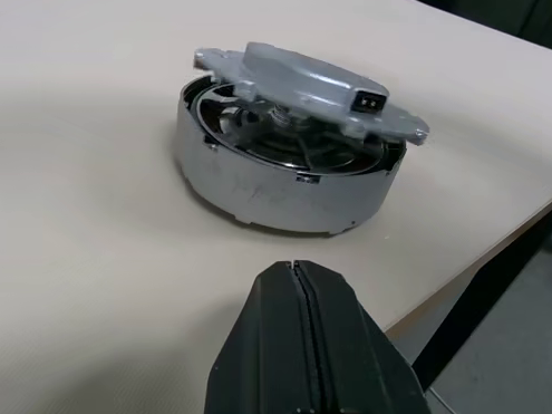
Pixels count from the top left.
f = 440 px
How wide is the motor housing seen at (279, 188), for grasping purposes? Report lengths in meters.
That'd be about 0.080 m.
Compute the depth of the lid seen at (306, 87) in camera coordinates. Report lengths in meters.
The camera is 0.150 m from the lid seen at (306, 87).
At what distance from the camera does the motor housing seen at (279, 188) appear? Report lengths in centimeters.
Looks like 14.1 cm.
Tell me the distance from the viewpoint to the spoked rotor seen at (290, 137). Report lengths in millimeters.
Approximately 149 mm.
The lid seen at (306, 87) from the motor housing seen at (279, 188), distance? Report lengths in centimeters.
Estimated: 3.8 cm.
